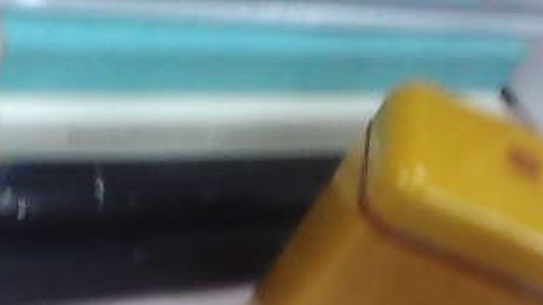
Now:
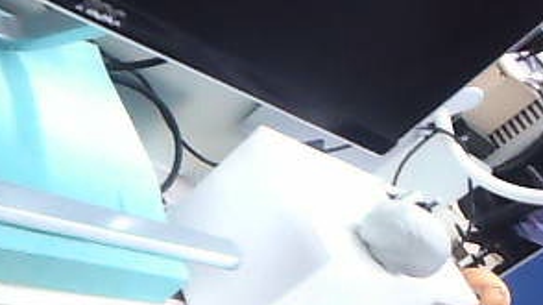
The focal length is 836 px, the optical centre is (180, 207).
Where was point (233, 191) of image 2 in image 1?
out of view
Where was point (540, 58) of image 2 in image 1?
out of view
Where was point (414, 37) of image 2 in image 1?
out of view
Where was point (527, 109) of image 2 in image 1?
out of view
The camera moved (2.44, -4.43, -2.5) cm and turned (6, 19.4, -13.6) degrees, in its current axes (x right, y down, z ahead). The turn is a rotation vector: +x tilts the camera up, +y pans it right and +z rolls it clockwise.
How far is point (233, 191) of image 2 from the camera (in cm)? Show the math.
Match in image 1: out of view, so can't triangulate
Estimated depth ≈ 61.4 cm
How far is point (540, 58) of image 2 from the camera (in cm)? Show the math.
Match in image 1: out of view, so can't triangulate
Estimated depth ≈ 432.2 cm
